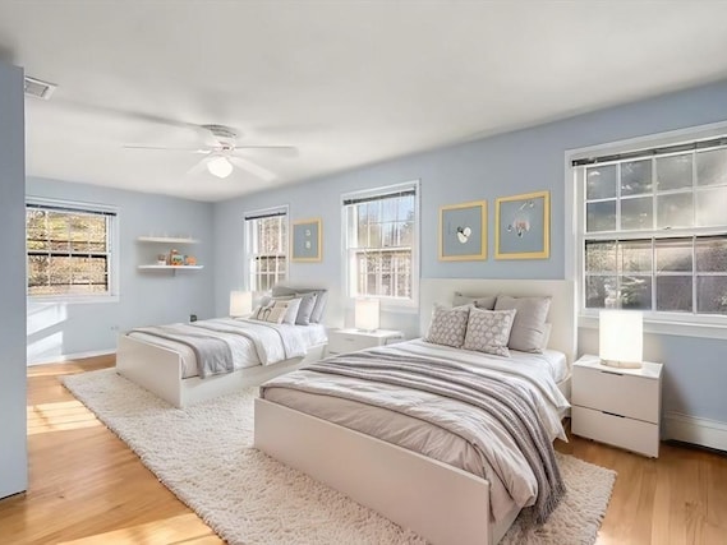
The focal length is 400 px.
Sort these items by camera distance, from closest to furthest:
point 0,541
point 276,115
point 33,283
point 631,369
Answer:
point 0,541, point 631,369, point 276,115, point 33,283

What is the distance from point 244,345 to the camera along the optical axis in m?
3.96

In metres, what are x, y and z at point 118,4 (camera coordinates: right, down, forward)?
(-1.13, -1.24, 1.86)

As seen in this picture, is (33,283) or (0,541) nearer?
(0,541)

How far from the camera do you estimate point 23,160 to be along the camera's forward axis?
7.44 feet

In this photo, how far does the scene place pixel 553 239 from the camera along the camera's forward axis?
3298 mm

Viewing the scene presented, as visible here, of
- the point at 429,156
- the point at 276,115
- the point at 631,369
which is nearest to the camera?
the point at 631,369

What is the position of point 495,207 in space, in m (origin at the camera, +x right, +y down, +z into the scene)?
(1.21, -0.60, 3.65)

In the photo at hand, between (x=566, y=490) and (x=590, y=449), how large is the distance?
27.5 inches

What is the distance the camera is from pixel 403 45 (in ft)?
7.12

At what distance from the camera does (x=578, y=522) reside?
74.7 inches

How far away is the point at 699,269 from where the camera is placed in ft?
8.99

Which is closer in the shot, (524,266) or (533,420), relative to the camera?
(533,420)

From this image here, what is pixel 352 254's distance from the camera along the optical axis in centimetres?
493

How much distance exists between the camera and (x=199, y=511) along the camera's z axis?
6.68 ft

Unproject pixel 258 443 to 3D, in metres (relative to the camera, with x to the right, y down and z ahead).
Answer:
(-0.69, 1.14, 2.67)

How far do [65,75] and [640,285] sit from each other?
165 inches

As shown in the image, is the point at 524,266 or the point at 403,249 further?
the point at 403,249

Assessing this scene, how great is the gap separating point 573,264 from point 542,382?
1186mm

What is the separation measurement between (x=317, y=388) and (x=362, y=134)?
2.33 metres

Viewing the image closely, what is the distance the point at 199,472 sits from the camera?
2407 mm

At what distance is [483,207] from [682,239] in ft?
4.96

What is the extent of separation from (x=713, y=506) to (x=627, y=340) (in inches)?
39.5
